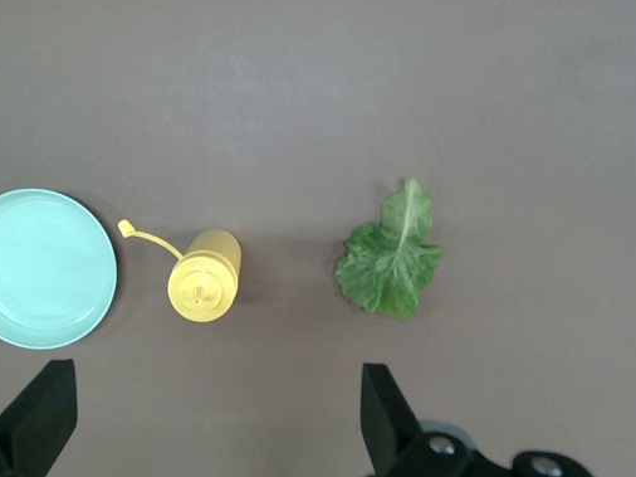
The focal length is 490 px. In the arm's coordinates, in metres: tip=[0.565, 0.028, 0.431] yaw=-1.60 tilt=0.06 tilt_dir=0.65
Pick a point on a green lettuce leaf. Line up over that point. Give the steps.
Green lettuce leaf: at (385, 266)
Where the gripper would land: (256, 221)
Offset right in the picture ≈ 0.154 m
Offset up in the picture ≈ -0.054 m
Picture right, in the arm's axes = (cos(yaw), sin(yaw)) = (cos(-1.60), sin(-1.60)) = (-0.029, -1.000)
Picture up, in the arm's axes = (-sin(yaw), cos(yaw)) = (1.000, -0.029)
Move = offset right × picture right + offset up × picture up = 0.154 × (-0.029, -1.000) + (-0.054) × (1.000, -0.029) = (-0.058, -0.152) m
New position = tip + move = (0.565, 0.028) + (-0.058, -0.152) = (0.507, -0.124) m
Distance to move = √((-0.058)² + (-0.152)²) = 0.163 m
Lined up to begin with (within 0.02 m)? 0.163 ≥ 0.02, so no
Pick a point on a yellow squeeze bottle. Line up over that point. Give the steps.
Yellow squeeze bottle: at (204, 281)
Where the gripper would land: (256, 221)
Offset right in the picture ≈ -0.043 m
Offset up in the picture ≈ -0.033 m
Picture right, in the arm's axes = (cos(yaw), sin(yaw)) = (cos(-1.60), sin(-1.60)) = (-0.029, -1.000)
Picture up, in the arm's axes = (-sin(yaw), cos(yaw)) = (1.000, -0.029)
Move = offset right × picture right + offset up × picture up = -0.043 × (-0.029, -1.000) + (-0.033) × (1.000, -0.029) = (-0.032, 0.044) m
New position = tip + move = (0.565, 0.028) + (-0.032, 0.044) = (0.533, 0.072) m
Distance to move = √((-0.032)² + 0.044²) = 0.054 m
Lined up to begin with (within 0.02 m)? 0.054 ≥ 0.02, so no
